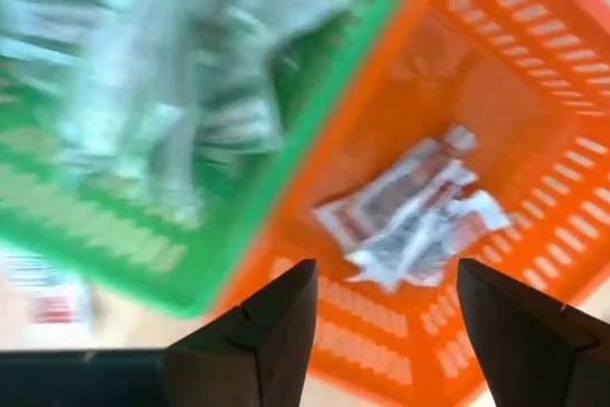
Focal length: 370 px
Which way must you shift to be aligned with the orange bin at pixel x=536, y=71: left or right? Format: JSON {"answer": "right"}
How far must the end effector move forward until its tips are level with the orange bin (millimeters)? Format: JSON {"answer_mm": 50}
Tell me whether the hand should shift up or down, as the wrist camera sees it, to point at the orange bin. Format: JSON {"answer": "up"}
